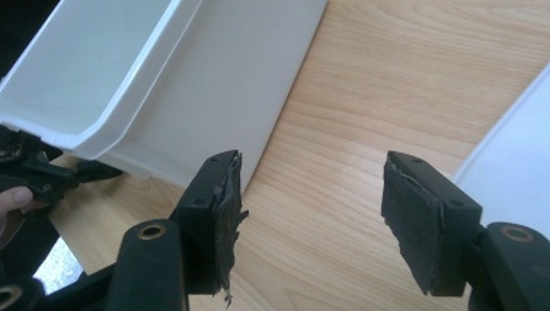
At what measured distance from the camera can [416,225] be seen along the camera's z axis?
0.079 metres

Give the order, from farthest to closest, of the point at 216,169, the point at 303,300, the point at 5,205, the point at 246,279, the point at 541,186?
the point at 5,205
the point at 246,279
the point at 303,300
the point at 541,186
the point at 216,169

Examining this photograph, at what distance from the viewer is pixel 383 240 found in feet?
0.612

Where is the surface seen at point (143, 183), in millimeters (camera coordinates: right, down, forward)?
(-133, 29, 324)

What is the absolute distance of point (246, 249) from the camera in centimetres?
23.1

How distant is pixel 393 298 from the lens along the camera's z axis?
0.172 metres

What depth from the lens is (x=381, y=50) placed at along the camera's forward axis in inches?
9.61

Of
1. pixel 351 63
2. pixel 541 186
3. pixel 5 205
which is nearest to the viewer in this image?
pixel 541 186

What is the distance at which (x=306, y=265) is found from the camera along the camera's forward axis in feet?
0.669

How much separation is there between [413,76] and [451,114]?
4.1 centimetres

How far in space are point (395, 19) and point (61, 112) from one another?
0.949 feet

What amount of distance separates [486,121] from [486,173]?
0.035 meters

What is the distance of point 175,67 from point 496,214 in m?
0.186

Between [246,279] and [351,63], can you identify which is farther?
[351,63]

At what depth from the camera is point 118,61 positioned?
308 millimetres

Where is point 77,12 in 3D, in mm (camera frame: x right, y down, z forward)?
(-171, -124, 278)

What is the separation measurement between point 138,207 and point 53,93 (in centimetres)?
12.4

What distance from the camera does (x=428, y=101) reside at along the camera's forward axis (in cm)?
20.8

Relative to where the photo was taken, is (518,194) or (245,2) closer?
(518,194)

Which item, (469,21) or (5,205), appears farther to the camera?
(5,205)

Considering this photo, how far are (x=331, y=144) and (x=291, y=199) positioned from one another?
0.050 m

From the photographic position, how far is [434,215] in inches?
2.79

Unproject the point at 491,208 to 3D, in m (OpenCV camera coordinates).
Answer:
(0.115, 0.028, 0.163)
